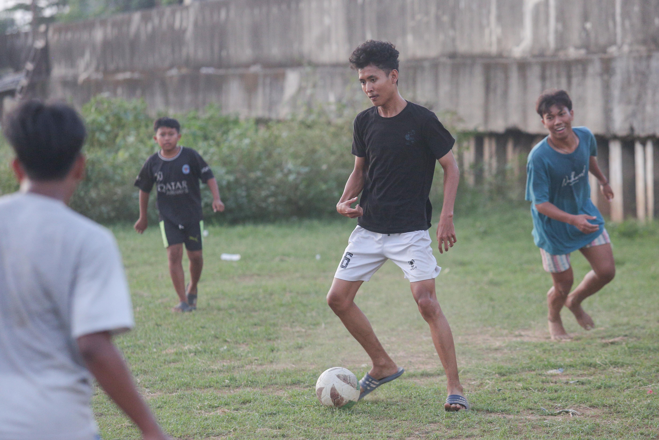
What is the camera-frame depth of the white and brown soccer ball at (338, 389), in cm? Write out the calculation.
Edges: (315, 387), (359, 387)
Actual size across the view ≈ 26.8 cm
Size in pixels = 359 - 315 = 44 px
Focal length ≈ 1360 px
Distance = focal length × actual size / size in pixels = 1360 × 26.8 / 44 = 828.4 cm
